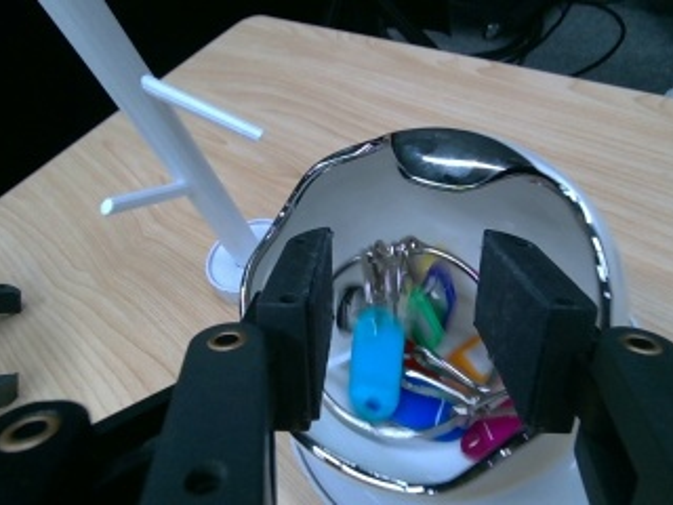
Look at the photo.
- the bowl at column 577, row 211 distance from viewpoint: 13.2 cm
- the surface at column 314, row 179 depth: 18.3 cm
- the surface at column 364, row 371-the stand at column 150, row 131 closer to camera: the surface at column 364, row 371
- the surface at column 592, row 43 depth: 130.9 cm
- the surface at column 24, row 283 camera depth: 37.5 cm
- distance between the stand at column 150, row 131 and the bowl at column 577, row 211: 18.2 cm
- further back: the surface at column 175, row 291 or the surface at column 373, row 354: the surface at column 175, row 291
